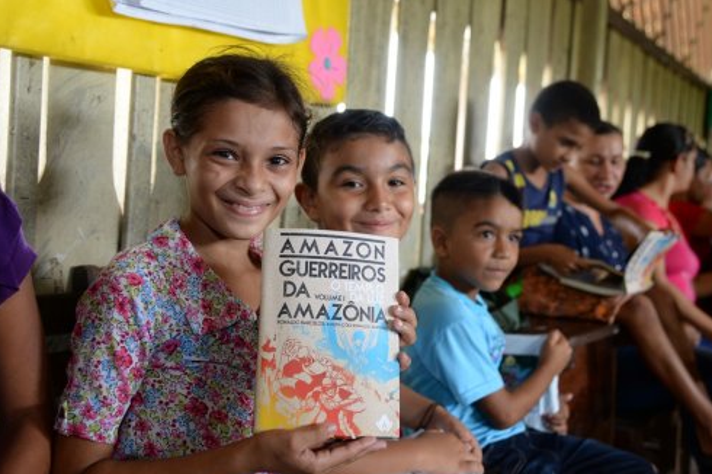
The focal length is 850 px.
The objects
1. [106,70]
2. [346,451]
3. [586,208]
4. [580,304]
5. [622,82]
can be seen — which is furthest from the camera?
[622,82]

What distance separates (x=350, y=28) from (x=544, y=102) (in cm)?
89

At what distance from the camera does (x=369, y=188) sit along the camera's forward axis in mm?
1632

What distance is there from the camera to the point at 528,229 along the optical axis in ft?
9.37

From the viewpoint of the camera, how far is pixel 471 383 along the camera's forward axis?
1719 mm

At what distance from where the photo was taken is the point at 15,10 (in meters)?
1.42

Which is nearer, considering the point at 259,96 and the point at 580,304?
the point at 259,96

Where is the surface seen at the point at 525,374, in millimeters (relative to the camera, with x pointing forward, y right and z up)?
(2082, 418, -339)

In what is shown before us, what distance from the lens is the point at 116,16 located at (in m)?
1.59

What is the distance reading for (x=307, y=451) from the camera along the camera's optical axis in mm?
1000

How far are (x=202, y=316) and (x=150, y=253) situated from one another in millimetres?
113

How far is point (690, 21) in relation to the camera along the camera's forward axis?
23.8ft

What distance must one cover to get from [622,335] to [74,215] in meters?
1.96

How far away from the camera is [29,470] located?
3.60 ft

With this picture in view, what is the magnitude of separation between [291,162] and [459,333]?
649mm

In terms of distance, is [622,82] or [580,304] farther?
[622,82]

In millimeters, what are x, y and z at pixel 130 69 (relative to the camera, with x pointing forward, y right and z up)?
(1666, -444, 330)

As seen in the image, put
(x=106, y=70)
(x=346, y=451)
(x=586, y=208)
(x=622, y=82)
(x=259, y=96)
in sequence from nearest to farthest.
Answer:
(x=346, y=451) → (x=259, y=96) → (x=106, y=70) → (x=586, y=208) → (x=622, y=82)

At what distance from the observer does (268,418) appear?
1.03 meters

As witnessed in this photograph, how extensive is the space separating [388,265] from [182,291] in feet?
0.96

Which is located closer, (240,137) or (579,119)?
(240,137)

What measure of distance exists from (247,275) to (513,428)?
0.87 metres

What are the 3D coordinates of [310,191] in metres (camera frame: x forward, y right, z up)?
(1.76, -0.10, 0.10)
